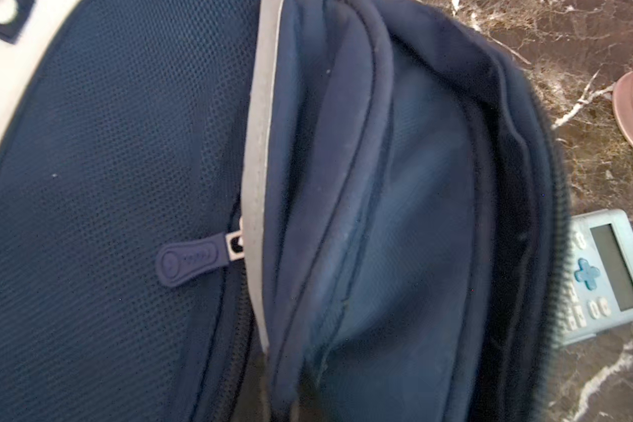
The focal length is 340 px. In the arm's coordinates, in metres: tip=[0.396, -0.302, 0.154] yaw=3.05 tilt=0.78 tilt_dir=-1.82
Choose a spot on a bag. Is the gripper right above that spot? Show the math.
Bag: at (153, 156)
Spot straight below the gripper: (273, 373)
Gap right in the picture ≈ -0.041 m
Gap up in the picture ≈ 0.065 m
Picture right, in the arm's axes = (cos(yaw), sin(yaw)) = (cos(3.05), sin(3.05)) = (-0.996, 0.091)
Picture up, in the arm's axes = (-sin(yaw), cos(yaw)) = (-0.091, -0.996)
Move = gap right × picture right + gap up × picture up = -0.041 × (-0.996, 0.091) + 0.065 × (-0.091, -0.996) = (0.035, -0.068) m
Goal = tip + move = (0.396, -0.302) + (0.035, -0.068) = (0.431, -0.370) m
Distance to move = √(0.035² + (-0.068)²) = 0.076 m
Lined up (within 0.02 m)? 0.076 ≥ 0.02, so no
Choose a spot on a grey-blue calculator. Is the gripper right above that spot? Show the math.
Grey-blue calculator: at (610, 288)
Spot straight below the gripper: (273, 373)
Gap right in the picture ≈ 0.282 m
Gap up in the picture ≈ 0.021 m
Picture right, in the arm's axes = (cos(yaw), sin(yaw)) = (cos(3.05), sin(3.05)) = (-0.996, 0.091)
Picture up, in the arm's axes = (-sin(yaw), cos(yaw)) = (-0.091, -0.996)
Move = gap right × picture right + gap up × picture up = 0.282 × (-0.996, 0.091) + 0.021 × (-0.091, -0.996) = (-0.283, 0.005) m
Goal = tip + move = (0.396, -0.302) + (-0.283, 0.005) = (0.113, -0.297) m
Distance to move = √((-0.283)² + 0.005²) = 0.283 m
Lined up (within 0.02 m)? 0.283 ≥ 0.02, so no
